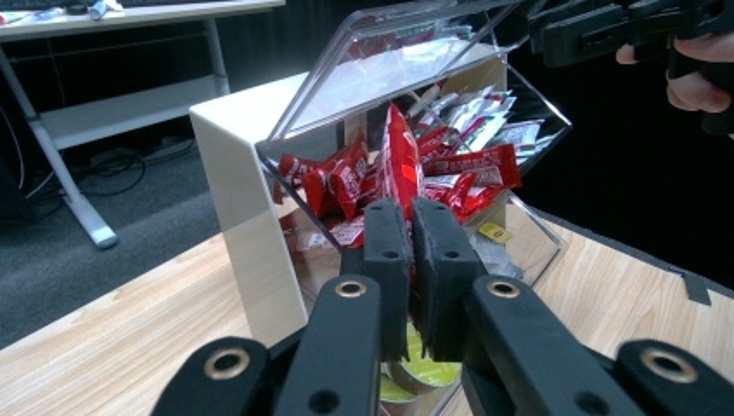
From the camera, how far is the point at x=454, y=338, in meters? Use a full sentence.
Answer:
The depth of the point at x=454, y=338 is 0.081 meters.
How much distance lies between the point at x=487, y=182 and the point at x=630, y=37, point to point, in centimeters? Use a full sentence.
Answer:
Going straight from the point at x=487, y=182 to the point at x=630, y=37 covers 10.9 centimeters.
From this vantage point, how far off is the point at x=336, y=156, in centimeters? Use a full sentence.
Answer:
From the lens, the point at x=336, y=156 is about 23.3 centimeters away.
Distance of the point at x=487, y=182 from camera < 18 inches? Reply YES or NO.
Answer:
YES
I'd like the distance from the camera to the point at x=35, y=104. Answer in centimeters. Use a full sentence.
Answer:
In this image, the depth of the point at x=35, y=104 is roughly 150.4 centimeters.
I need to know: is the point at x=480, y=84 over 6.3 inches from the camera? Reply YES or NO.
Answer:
YES
